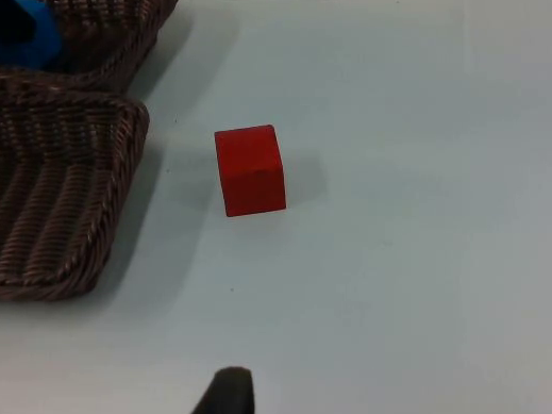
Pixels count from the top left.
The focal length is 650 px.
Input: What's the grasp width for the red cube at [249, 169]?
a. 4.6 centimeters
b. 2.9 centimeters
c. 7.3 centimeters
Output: a. 4.6 centimeters
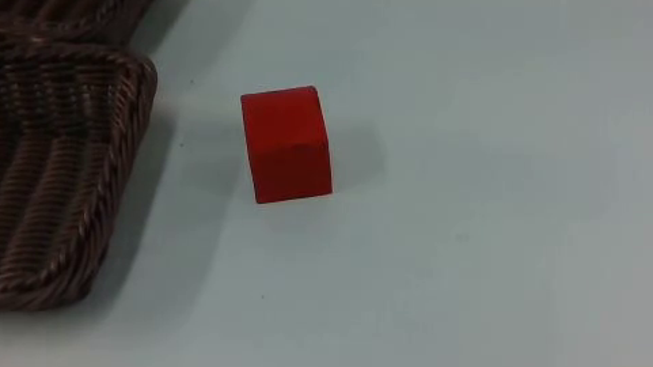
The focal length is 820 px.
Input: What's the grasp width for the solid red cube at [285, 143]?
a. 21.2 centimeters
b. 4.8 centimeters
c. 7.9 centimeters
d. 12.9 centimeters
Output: b. 4.8 centimeters
